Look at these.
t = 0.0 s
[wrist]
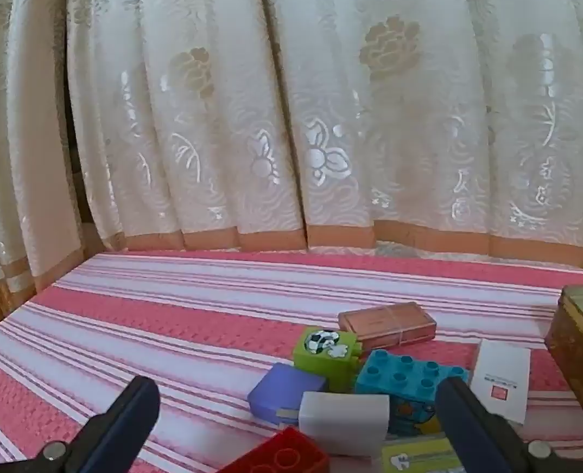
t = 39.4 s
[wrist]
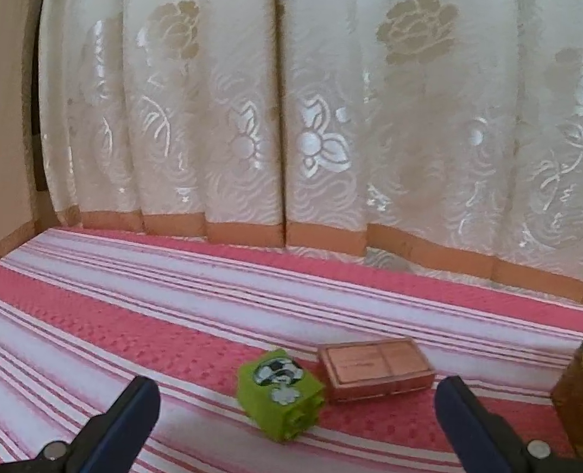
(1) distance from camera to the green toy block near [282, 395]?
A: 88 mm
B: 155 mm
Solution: B
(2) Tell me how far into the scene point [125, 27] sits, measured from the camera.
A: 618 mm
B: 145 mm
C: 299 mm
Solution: C
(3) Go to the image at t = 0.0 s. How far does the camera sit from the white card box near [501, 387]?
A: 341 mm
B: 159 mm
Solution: B
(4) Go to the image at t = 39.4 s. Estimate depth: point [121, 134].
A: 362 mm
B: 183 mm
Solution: A
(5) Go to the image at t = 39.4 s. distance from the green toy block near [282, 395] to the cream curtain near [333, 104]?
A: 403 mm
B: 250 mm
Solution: B
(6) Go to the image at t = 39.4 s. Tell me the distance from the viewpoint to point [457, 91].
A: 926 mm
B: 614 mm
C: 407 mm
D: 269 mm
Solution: D
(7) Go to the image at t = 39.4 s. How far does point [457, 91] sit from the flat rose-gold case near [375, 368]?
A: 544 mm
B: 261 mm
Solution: B
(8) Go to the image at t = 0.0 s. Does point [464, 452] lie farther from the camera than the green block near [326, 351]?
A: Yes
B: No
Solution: B
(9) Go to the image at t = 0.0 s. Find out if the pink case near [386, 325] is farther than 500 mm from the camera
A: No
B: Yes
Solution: A
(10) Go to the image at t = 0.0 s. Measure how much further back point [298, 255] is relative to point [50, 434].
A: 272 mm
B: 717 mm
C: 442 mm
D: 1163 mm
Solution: A
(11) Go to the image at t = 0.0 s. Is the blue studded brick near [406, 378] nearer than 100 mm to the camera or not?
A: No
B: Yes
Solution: A
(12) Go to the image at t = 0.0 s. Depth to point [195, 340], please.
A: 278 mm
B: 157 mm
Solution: A
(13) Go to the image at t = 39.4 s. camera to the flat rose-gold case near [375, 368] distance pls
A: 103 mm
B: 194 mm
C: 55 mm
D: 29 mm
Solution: B
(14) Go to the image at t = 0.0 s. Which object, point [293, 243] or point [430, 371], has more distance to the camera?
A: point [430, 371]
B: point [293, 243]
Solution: B
